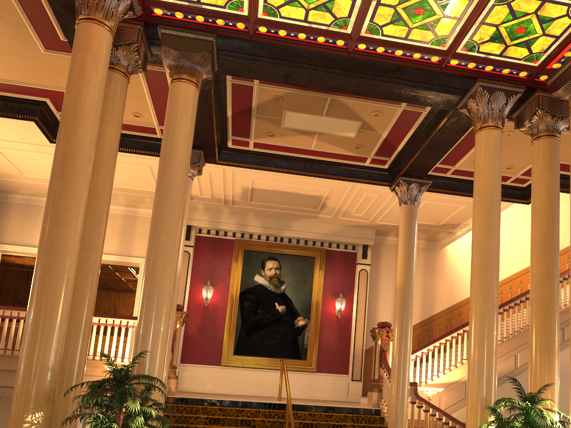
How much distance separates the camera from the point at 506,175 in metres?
10.1

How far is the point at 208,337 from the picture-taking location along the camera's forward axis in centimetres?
1350

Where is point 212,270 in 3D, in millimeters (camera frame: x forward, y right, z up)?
(14059, -1927, -1534)

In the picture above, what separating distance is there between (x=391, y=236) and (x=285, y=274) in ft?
10.9

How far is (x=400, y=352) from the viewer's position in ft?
29.4

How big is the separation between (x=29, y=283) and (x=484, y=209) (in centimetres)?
1402

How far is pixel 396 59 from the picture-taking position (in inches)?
280

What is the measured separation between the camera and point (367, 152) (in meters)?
9.79

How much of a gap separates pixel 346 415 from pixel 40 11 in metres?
7.81

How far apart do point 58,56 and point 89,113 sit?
304cm

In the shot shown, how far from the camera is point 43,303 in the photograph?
4.81 meters

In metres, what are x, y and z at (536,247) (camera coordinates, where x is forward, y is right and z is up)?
(6.48, 3.25, -0.42)

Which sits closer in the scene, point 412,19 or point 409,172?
point 412,19

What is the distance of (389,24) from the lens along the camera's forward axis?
6533 millimetres

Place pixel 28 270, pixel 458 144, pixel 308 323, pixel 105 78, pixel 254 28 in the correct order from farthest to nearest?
pixel 28 270, pixel 308 323, pixel 458 144, pixel 254 28, pixel 105 78

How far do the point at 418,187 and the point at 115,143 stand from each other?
5.70 meters

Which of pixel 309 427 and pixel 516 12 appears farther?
pixel 309 427

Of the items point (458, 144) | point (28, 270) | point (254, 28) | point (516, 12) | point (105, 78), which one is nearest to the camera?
point (105, 78)

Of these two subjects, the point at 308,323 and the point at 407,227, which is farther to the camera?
the point at 308,323

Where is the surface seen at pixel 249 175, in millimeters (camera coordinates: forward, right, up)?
(11704, -789, 800)

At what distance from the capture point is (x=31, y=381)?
459cm

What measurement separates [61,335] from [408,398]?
6195 millimetres

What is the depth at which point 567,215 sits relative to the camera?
626 inches
